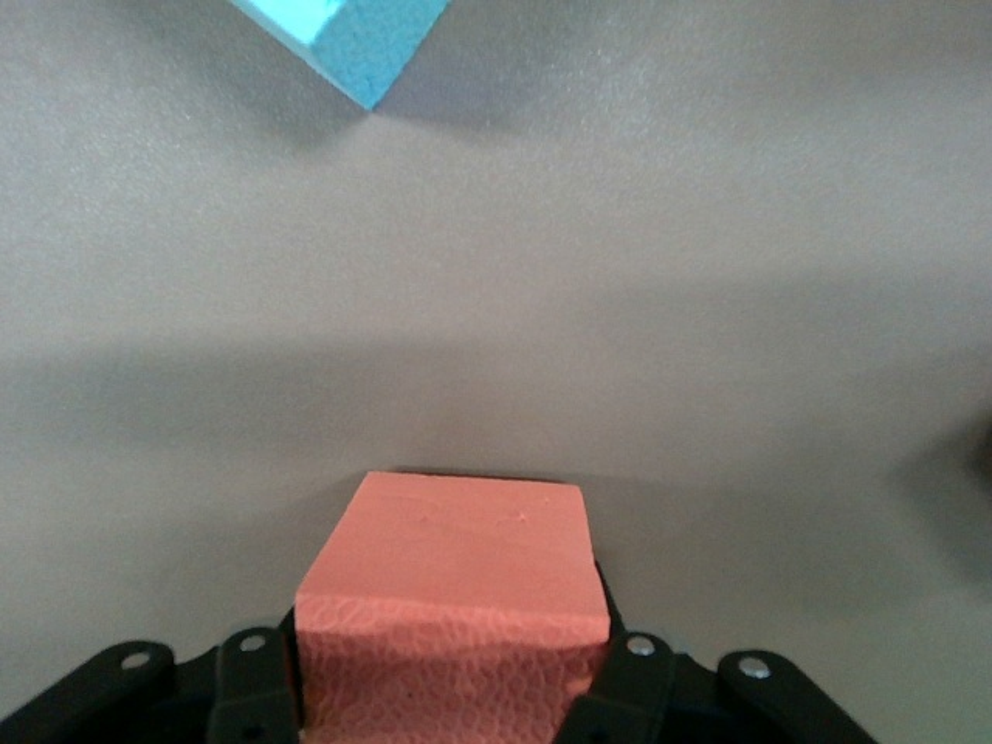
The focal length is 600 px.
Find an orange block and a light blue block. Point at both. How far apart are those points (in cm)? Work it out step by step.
Orange block: pixel (453, 619), depth: about 11.5 cm
Light blue block: pixel (360, 42), depth: about 11.9 cm
Offset across the image: about 11.5 cm
Depth offset = 11.9 - 11.5 = 0.4 cm
Straight-line distance = sqrt(offset across the image^2 + depth offset^2) = sqrt(11.5^2 + 0.4^2) = 11.5 cm
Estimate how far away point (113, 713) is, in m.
0.094
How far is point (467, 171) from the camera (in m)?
0.159
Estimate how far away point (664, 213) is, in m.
0.163
